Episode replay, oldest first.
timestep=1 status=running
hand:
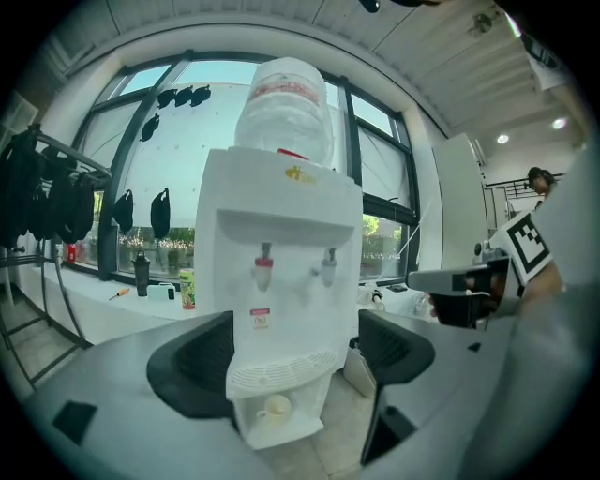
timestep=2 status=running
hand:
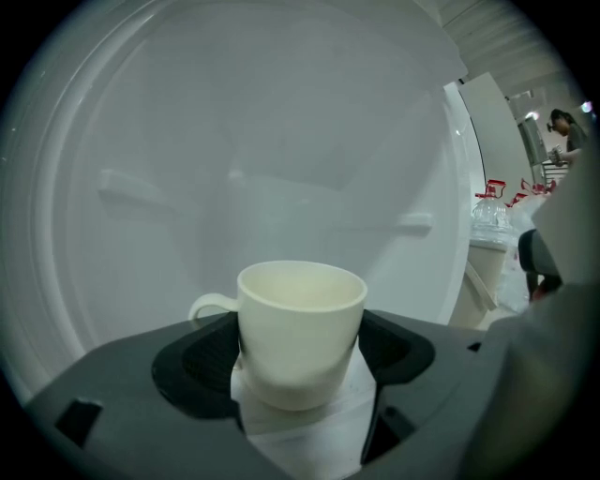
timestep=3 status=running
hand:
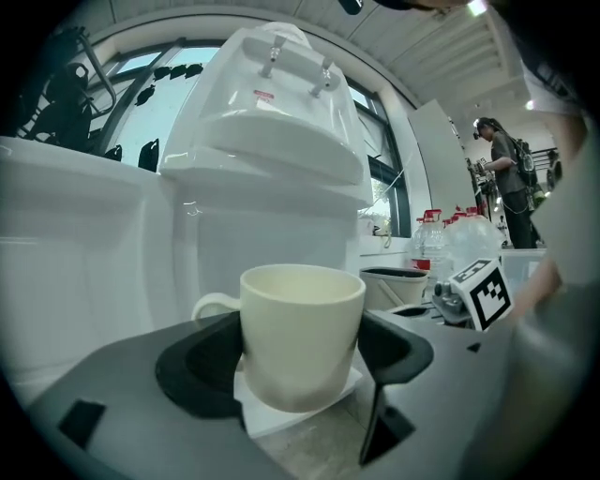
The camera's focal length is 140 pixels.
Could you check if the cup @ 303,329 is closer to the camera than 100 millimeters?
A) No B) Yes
B
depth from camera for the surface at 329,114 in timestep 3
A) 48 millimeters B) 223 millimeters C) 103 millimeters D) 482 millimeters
B
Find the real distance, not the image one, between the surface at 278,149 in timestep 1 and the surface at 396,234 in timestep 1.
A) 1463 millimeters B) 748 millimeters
A
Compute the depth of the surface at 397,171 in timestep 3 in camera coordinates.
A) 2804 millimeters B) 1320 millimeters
B
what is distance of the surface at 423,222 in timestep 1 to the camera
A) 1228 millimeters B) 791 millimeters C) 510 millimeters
A
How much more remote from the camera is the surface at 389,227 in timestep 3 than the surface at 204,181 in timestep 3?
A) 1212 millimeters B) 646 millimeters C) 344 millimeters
A
